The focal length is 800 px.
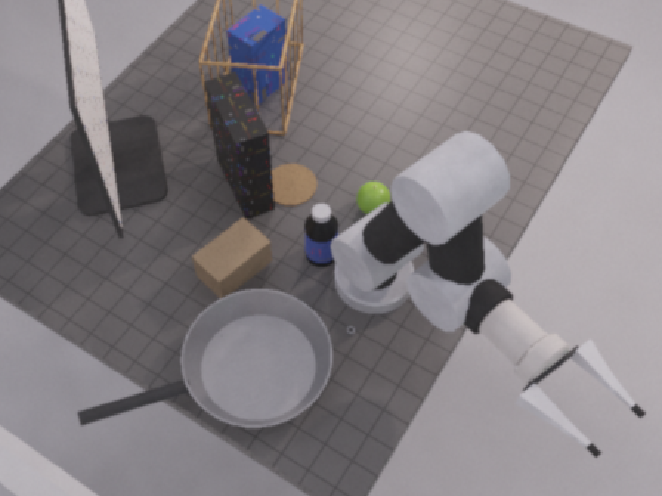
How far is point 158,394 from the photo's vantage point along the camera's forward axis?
1.216m

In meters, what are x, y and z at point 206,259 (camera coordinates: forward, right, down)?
(1.338, -0.210, 0.019)

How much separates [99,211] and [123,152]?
0.142 meters

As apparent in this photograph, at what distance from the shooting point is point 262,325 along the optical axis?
4.388 feet

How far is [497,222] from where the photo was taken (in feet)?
4.799

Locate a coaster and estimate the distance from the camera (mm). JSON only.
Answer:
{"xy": [293, 185], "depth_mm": 1500}

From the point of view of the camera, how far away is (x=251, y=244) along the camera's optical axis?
4.446 feet

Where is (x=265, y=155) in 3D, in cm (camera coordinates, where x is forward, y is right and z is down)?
(133.8, -11.0, -15.5)

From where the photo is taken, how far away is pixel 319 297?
137.3cm

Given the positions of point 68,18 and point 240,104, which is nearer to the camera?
point 68,18

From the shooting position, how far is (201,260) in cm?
133.6

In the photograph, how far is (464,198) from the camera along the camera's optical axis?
983 mm

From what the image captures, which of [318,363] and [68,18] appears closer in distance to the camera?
[68,18]

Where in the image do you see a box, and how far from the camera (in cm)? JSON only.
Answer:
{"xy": [241, 143], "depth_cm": 128.8}

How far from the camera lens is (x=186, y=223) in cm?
145.4

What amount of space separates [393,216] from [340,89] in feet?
1.960

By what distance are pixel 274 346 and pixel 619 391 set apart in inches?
20.84

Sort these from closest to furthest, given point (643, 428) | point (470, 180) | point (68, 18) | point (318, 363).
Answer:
point (470, 180) → point (68, 18) → point (318, 363) → point (643, 428)

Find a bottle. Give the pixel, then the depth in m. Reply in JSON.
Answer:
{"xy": [319, 235], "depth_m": 1.327}

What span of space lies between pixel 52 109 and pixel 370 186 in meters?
1.737
